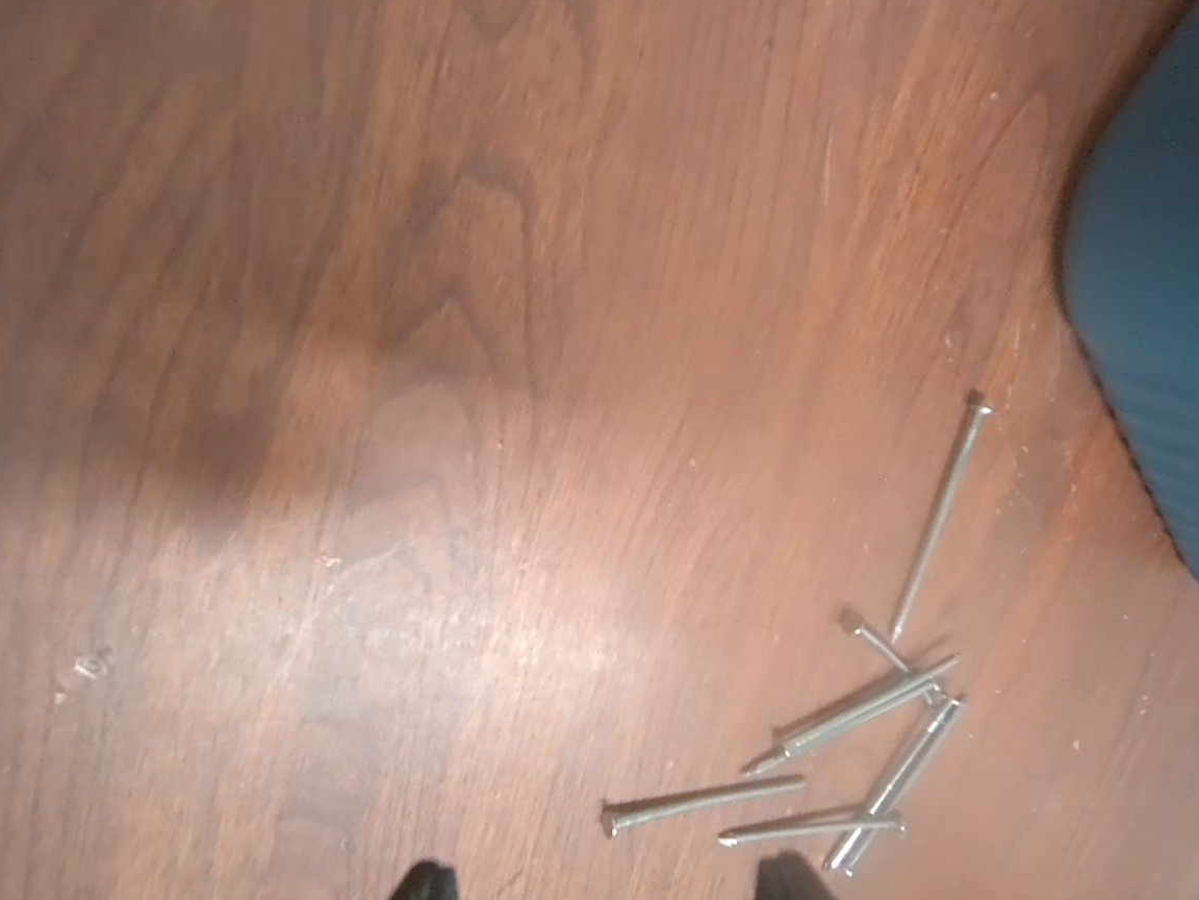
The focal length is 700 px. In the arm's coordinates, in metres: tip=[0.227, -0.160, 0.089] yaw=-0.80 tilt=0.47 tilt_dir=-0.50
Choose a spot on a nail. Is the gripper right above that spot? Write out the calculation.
Nail: at (632, 814)
Going straight down, the gripper lands at: (472, 600)
Offset right in the picture ≈ 0.041 m
Offset up in the picture ≈ -0.074 m
Picture right, in the arm's axes = (cos(yaw), sin(yaw)) = (cos(-0.80), sin(-0.80)) = (0.697, -0.717)
Picture up, in the arm's axes = (-sin(yaw), cos(yaw)) = (0.717, 0.697)
Move = offset right × picture right + offset up × picture up = 0.041 × (0.697, -0.717) + (-0.074) × (0.717, 0.697) = (-0.024, -0.081) m
Target = tip + move = (0.227, -0.160) + (-0.024, -0.081) = (0.203, -0.241) m
Distance to move = √((-0.024)² + (-0.081)²) = 0.084 m
Lined up (within 0.02 m)? 0.084 ≥ 0.02, so no
